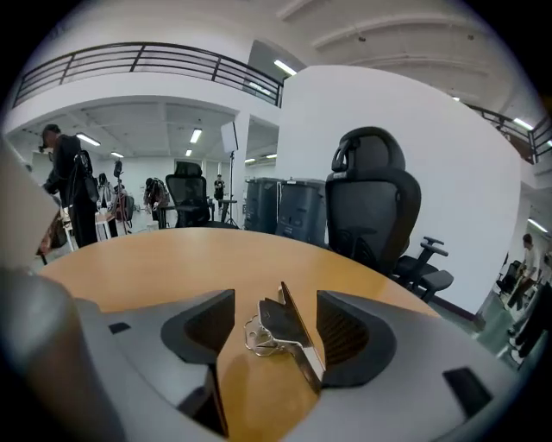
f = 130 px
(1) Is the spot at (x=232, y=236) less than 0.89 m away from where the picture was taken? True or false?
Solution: true
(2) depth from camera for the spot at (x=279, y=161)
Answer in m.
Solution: approximately 2.788 m
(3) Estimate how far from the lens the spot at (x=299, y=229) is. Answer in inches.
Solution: approximately 62.6 in
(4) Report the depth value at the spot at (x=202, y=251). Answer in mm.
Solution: approximately 326 mm
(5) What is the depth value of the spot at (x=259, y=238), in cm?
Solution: approximately 47.5 cm
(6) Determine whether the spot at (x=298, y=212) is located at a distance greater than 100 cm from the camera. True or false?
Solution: true
